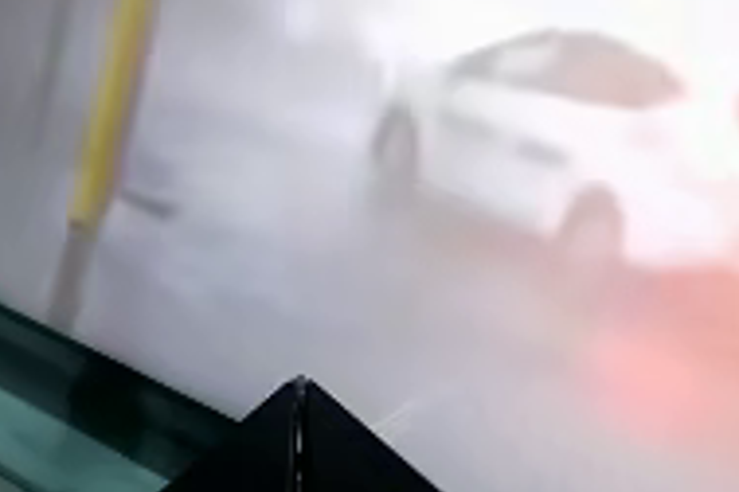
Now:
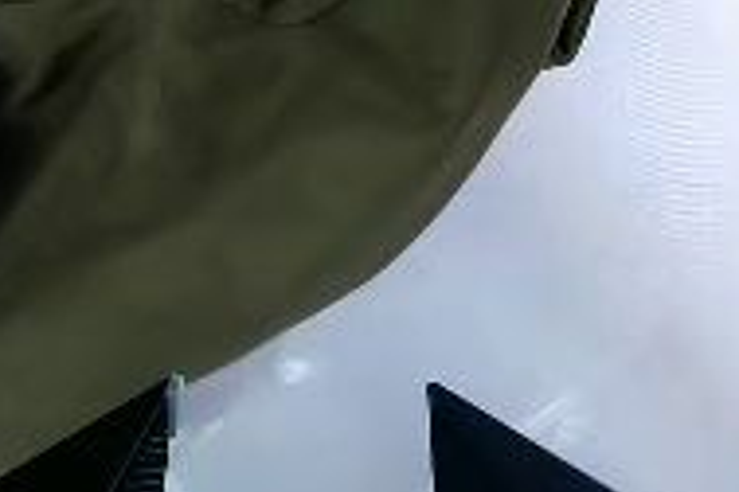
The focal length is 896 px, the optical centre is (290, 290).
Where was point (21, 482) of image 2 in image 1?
on the gripper
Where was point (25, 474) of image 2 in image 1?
on the gripper
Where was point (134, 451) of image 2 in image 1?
on the gripper
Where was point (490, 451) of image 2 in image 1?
on the gripper
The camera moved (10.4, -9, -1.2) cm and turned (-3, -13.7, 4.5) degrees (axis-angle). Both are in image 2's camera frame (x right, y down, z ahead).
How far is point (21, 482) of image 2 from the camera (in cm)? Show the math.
Same point in image 1: it moves with the camera, so can't triangulate
Depth ~ 12.0 cm
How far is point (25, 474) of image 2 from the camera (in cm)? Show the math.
Same point in image 1: it moves with the camera, so can't triangulate
Depth ~ 12.3 cm
